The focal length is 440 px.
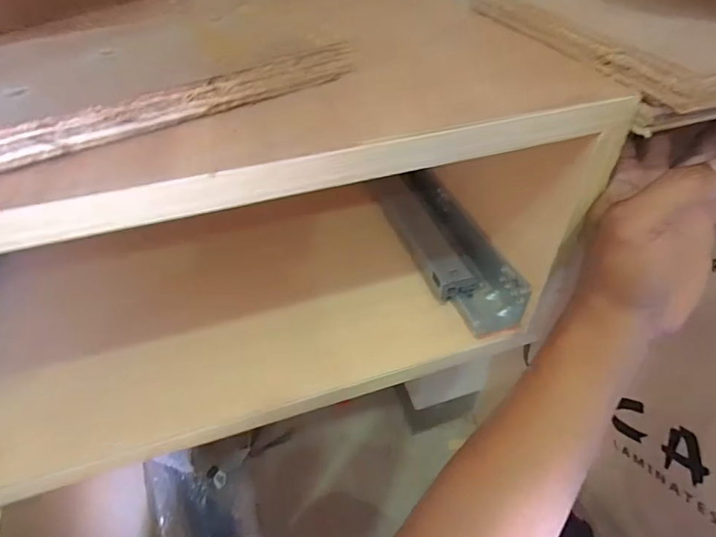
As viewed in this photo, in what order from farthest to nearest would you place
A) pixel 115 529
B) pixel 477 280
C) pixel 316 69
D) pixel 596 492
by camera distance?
pixel 596 492, pixel 115 529, pixel 477 280, pixel 316 69

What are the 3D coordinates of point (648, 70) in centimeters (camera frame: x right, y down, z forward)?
(15.5, -10.6, 23.2)

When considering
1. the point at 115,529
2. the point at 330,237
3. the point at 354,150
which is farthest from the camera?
the point at 115,529

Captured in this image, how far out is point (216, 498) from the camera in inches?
33.54

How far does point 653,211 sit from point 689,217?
5.7 cm

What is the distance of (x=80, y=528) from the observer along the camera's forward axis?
1.715ft

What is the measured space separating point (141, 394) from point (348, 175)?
1.181ft

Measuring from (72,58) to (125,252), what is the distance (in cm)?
25.9

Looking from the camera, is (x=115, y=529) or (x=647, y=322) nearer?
(x=647, y=322)

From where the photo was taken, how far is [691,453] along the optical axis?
0.439m

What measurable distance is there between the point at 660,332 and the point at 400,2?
13.35 inches

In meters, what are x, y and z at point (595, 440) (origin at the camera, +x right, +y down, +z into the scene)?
(0.151, 0.109, 0.278)

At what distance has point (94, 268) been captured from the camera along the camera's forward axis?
0.446 meters

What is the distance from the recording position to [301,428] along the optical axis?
1028 millimetres

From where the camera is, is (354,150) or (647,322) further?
(647,322)

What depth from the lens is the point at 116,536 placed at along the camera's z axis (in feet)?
1.845

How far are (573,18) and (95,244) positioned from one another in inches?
18.45

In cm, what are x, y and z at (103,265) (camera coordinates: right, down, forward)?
(-26.1, -0.4, 45.3)

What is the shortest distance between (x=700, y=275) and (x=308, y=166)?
25.8 cm

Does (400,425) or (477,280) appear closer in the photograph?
(477,280)

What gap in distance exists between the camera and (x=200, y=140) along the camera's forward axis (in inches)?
8.39

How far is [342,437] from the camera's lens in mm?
993

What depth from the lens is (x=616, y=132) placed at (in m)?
0.250
